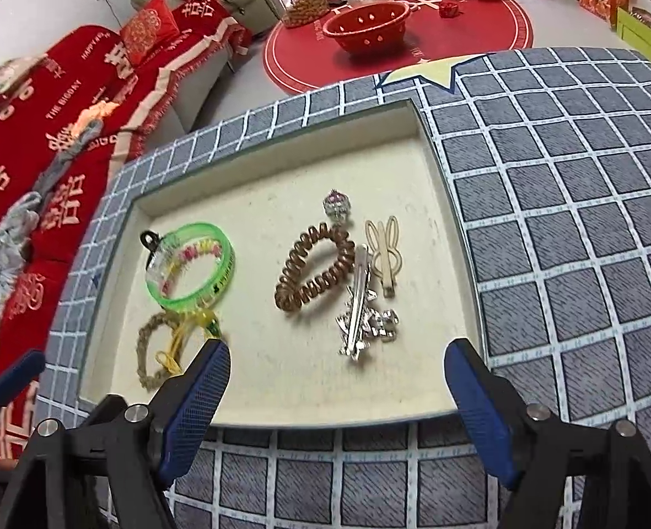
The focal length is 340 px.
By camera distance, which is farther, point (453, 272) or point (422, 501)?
point (453, 272)

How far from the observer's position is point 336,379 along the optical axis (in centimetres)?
17.8

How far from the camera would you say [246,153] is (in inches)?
10.55

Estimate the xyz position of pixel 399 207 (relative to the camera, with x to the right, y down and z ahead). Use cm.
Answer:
(4.9, -3.8, 22.0)

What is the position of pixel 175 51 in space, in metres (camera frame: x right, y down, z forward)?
(-0.747, -1.034, 1.302)

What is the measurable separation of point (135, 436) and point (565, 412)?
0.577 ft

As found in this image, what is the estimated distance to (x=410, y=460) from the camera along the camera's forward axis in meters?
0.144

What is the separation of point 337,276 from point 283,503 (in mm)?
136

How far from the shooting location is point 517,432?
0.062 meters

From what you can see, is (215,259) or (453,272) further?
(215,259)

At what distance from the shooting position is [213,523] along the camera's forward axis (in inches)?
6.18

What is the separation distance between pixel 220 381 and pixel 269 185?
0.663 feet

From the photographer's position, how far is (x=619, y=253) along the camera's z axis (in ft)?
0.476

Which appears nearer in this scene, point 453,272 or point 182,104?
point 453,272

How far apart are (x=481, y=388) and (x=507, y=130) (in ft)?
0.719

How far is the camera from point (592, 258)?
152 mm

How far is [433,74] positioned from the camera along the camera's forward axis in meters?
0.288
